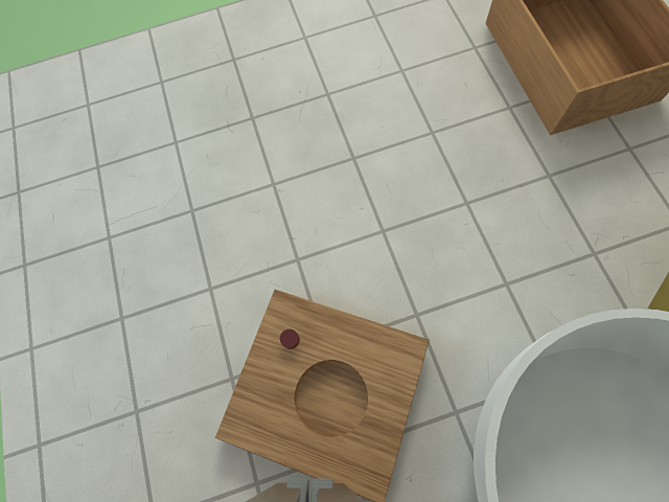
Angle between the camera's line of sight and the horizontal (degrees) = 69
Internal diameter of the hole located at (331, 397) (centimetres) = 4
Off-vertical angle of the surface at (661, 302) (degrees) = 0
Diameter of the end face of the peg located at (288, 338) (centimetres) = 1
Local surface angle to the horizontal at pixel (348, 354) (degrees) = 0
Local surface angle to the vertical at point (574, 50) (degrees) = 90
